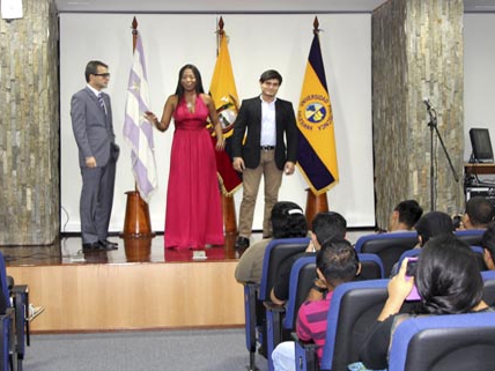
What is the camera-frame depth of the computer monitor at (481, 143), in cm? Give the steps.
Edges: (481, 127), (481, 162)
True size across the view: about 38.5 cm
Size in pixels = 162 - 127 = 35 px
Focal length: about 870 px
Depth = focal length * true size / size in pixels = 870 * 38.5 / 35 = 957.0 cm
